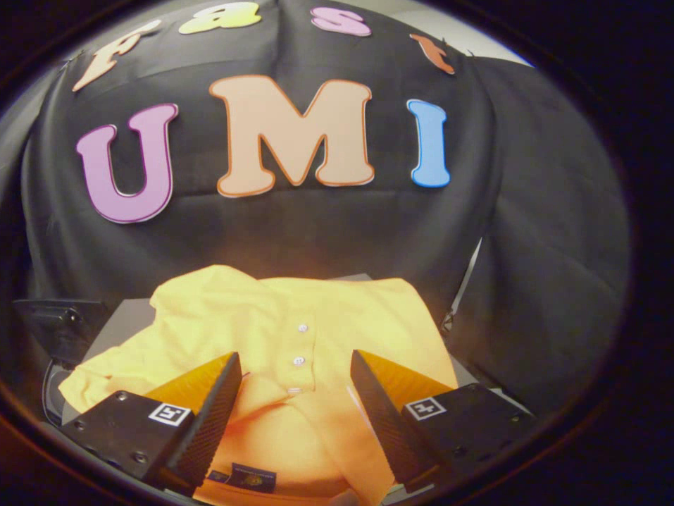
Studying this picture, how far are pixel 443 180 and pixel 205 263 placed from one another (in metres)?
0.70

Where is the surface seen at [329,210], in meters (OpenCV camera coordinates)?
(-0.016, -0.112, 0.522)

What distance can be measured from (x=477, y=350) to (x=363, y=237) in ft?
2.79

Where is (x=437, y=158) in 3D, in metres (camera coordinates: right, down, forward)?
(0.293, -0.302, 0.561)

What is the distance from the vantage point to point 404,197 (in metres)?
0.58

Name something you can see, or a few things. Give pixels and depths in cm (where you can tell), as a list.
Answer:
- collar (265, 395)
- dark neck label (253, 478)
- yellow polo shirt (294, 330)
- grey worktop (125, 320): 18.9 cm

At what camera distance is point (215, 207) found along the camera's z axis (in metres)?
0.43

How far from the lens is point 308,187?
1.566 ft

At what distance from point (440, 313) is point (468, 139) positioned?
833mm

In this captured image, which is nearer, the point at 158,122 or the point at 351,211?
the point at 158,122

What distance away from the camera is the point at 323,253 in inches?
22.53

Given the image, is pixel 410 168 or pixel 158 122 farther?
pixel 410 168

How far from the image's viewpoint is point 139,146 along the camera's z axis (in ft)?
0.98

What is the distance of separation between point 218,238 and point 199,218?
0.07m

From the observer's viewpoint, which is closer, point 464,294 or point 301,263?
point 301,263

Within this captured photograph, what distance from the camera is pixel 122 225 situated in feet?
1.20

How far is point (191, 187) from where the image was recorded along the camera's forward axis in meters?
0.39

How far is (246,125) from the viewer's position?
0.36 m
